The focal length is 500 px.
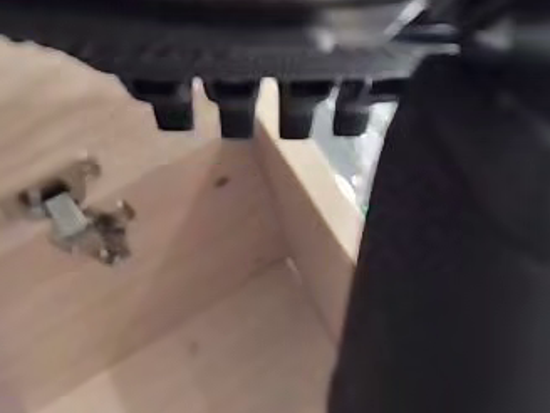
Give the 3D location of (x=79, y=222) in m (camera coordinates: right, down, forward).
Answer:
(-0.090, 0.008, 0.230)

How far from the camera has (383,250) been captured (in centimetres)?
6.5

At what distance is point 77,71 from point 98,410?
0.376 metres

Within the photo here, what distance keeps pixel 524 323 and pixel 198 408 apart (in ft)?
1.433

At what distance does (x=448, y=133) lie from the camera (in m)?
0.056

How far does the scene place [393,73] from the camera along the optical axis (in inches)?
2.84

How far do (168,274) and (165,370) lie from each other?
0.144 m

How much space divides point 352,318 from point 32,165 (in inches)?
7.04

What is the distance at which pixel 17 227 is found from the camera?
0.233 m

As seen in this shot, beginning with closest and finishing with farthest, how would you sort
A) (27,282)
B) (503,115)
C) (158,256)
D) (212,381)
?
(503,115) < (27,282) < (158,256) < (212,381)

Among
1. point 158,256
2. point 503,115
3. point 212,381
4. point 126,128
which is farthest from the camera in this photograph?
point 212,381

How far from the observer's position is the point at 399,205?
6.2cm

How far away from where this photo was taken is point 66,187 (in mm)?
225

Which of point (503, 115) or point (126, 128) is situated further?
point (126, 128)

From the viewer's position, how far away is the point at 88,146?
213 mm

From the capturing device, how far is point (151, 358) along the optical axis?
0.466 metres

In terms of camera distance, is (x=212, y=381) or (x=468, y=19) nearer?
(x=468, y=19)

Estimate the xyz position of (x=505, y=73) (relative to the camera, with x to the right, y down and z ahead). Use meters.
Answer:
(0.025, -0.014, 0.054)

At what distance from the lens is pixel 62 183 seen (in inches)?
8.76

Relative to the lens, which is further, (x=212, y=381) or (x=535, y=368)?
(x=212, y=381)

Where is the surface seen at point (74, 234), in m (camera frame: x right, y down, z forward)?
(-0.092, 0.013, 0.230)

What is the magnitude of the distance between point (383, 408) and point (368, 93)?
5.5 centimetres

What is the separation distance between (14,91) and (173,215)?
127 millimetres
